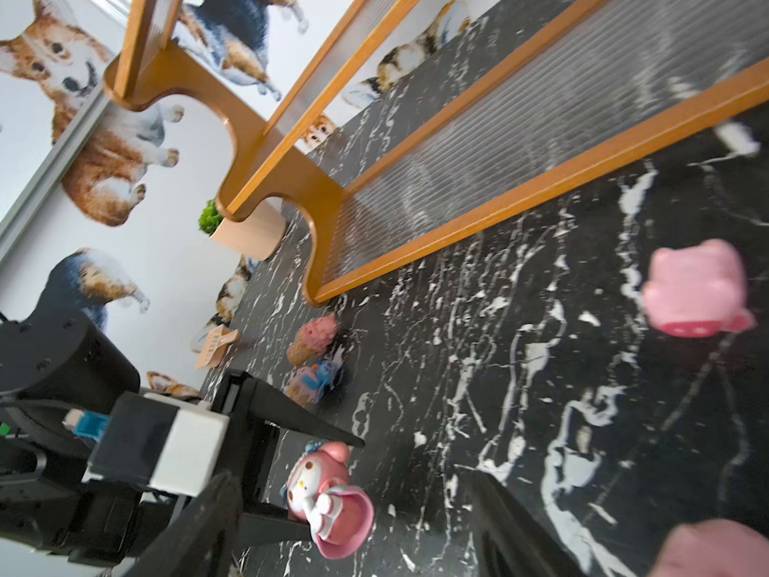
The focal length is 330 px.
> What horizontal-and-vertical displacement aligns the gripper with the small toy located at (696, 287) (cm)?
right by 14.6 centimeters / up by 2.9 centimeters
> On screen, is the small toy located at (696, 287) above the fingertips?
yes
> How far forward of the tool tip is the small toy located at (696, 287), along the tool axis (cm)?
around 6.8 centimeters
